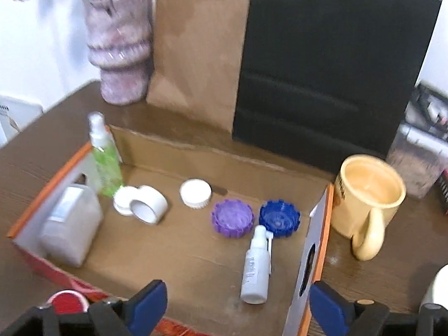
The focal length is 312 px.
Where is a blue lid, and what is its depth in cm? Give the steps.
Location: (279, 218)
Endpoints: (264, 203), (295, 231)
Span in the image = sqrt((295 - 264)^2 + (231 - 203)^2) = 42 px
Actual span: about 5.5 cm
Depth = focal length * actual span / span in the image = 312 * 5.5 / 42 = 40.9 cm
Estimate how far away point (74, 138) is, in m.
0.516
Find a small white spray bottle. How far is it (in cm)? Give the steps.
Location: (256, 267)
Endpoints: (244, 263), (270, 266)
Span in the image = sqrt((270 - 244)^2 + (266 - 263)^2) = 26 px
Actual span: about 3.0 cm
Depth = focal length * actual span / span in the image = 312 * 3.0 / 26 = 36.0 cm
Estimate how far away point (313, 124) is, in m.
0.459
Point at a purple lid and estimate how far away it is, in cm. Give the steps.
Location: (233, 217)
Endpoints: (211, 217), (253, 220)
Span in the image = sqrt((253 - 211)^2 + (220 - 217)^2) = 42 px
Actual span: about 5.4 cm
Depth = focal length * actual span / span in the image = 312 * 5.4 / 42 = 40.1 cm
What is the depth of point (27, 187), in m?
0.428
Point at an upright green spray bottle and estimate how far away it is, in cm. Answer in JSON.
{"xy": [104, 159], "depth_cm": 37.4}
